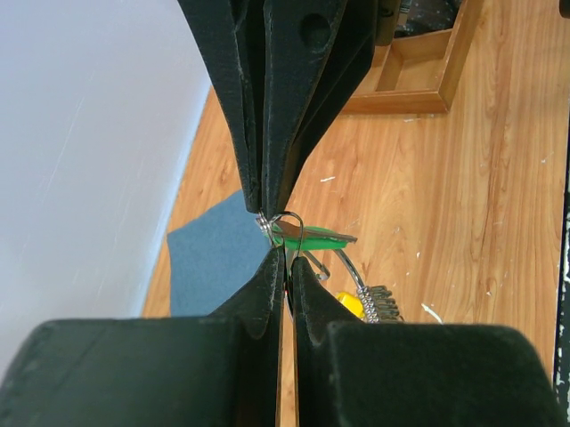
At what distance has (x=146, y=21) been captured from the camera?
76.0cm

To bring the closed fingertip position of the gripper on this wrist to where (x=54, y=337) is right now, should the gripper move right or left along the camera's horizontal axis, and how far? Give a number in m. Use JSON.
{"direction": "left", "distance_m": 0.022}

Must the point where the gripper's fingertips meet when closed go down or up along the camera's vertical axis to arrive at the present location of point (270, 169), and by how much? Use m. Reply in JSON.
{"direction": "up", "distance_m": 0.035}

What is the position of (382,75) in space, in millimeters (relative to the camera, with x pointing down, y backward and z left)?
(-197, -481, -128)

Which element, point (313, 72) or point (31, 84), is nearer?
point (313, 72)

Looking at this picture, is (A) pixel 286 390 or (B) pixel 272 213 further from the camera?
(B) pixel 272 213

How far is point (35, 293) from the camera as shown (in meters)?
0.626

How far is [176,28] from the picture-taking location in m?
0.815

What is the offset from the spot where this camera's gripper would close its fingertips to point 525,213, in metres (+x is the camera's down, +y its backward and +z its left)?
(-0.021, -0.213, -0.249)

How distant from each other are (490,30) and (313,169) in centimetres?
30.2

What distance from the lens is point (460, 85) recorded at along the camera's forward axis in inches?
17.80

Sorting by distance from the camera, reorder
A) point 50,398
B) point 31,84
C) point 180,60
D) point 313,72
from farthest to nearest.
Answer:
point 180,60, point 31,84, point 313,72, point 50,398

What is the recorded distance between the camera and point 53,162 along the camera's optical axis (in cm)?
63.9

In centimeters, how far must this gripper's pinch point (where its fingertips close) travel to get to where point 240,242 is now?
45.7

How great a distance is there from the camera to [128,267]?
2.467ft

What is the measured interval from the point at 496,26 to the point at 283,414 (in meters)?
0.532

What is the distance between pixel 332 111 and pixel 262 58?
0.043 metres

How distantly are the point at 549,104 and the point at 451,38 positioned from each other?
0.456ft

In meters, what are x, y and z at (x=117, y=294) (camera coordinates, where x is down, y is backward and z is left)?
(0.167, -0.736, 0.369)

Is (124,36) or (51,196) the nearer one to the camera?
(51,196)

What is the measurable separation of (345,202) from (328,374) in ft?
1.576

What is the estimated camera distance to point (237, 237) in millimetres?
605

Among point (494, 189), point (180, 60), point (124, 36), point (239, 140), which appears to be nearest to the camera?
point (239, 140)

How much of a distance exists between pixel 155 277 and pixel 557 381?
69.5 centimetres

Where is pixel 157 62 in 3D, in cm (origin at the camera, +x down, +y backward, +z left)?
(-34.9, -78.2, 30.2)

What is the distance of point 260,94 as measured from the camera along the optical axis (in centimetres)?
11.2

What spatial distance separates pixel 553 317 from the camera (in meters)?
0.323
